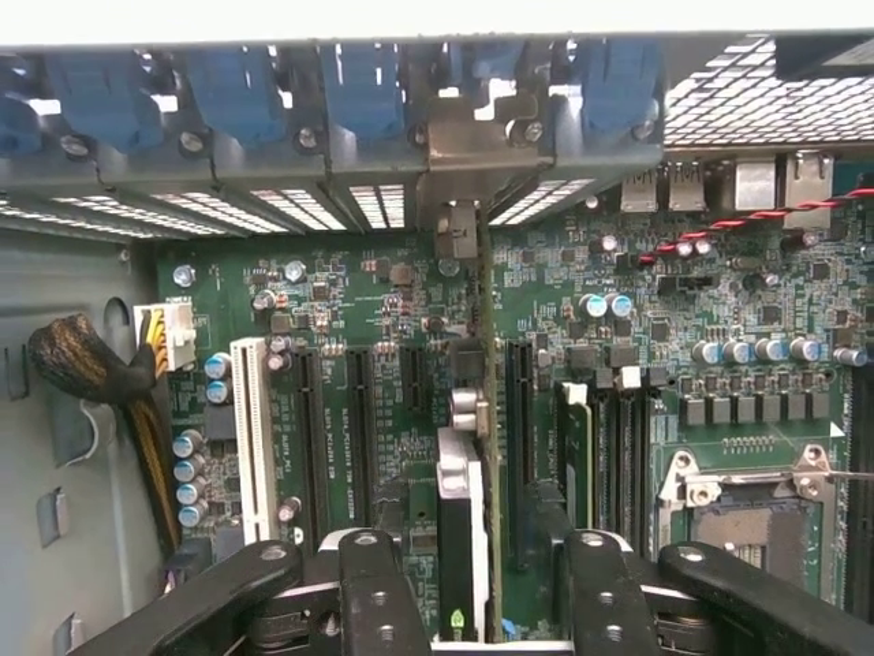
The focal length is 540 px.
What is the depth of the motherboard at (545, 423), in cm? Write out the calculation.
True span ≈ 27.0 cm
Endpoints: (176, 455), (848, 397)
Apparent span = √((848 − 176)² + (455 − 397)²) = 674 px
Depth = focal length × true span / apparent span = 540 × 27.0 / 674 = 21.6 cm
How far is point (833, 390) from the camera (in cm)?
21.9
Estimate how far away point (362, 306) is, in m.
0.21
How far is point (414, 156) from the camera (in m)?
0.10
